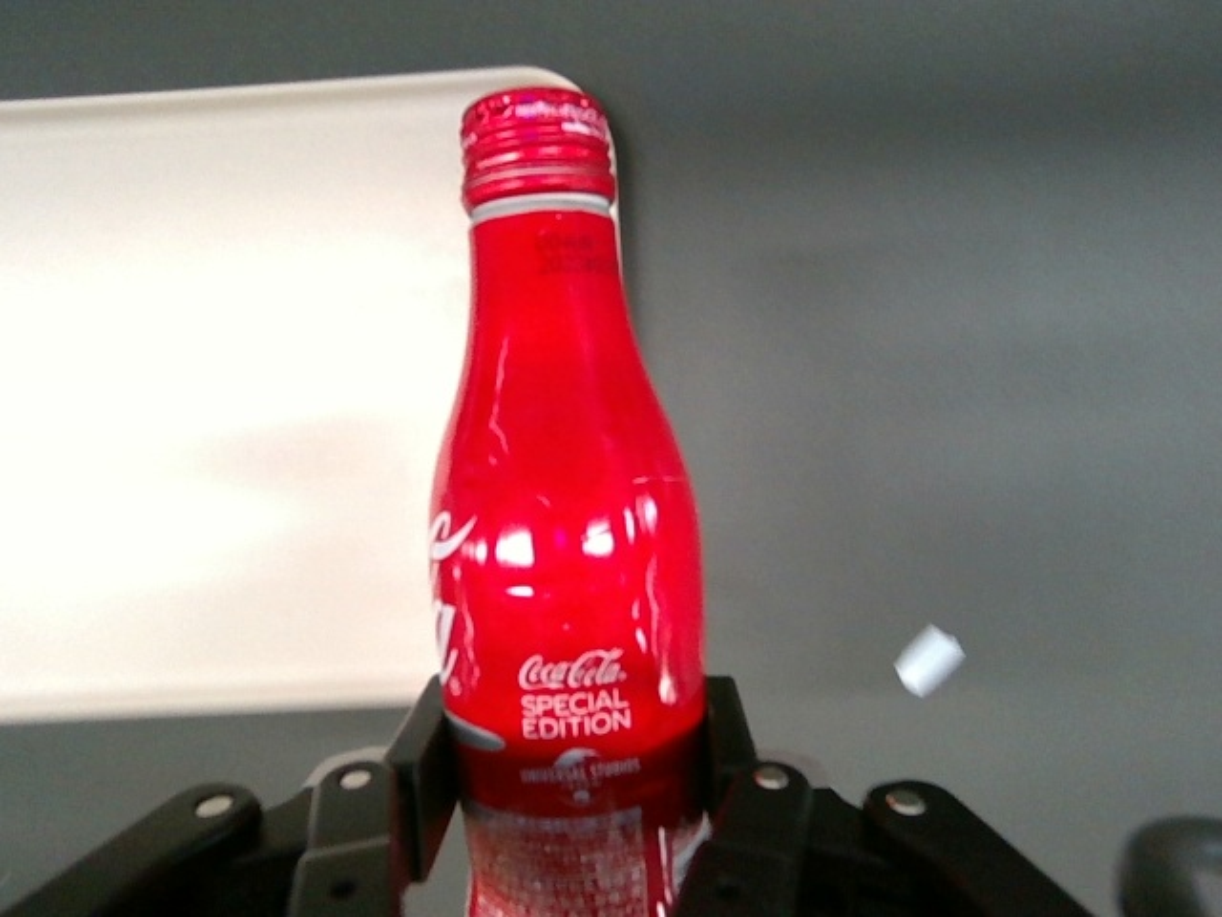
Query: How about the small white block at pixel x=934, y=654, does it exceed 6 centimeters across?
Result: no
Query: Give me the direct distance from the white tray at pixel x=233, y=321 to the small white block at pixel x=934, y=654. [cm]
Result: 35.5
